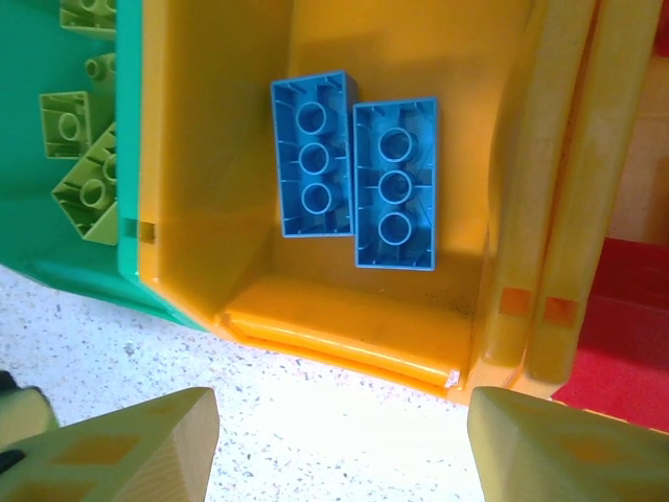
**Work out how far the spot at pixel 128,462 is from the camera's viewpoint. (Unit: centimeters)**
It's roughly 6.0 centimeters from the lens.

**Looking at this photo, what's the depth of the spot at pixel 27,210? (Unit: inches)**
8.2 inches from the camera.

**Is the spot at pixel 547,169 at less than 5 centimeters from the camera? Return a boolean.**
false

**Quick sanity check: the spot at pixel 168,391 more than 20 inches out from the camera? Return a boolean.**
false

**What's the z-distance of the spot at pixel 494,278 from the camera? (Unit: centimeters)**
I'd say 10.1 centimeters.

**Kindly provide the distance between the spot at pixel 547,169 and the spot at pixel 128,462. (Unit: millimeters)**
Estimated: 98 millimeters.

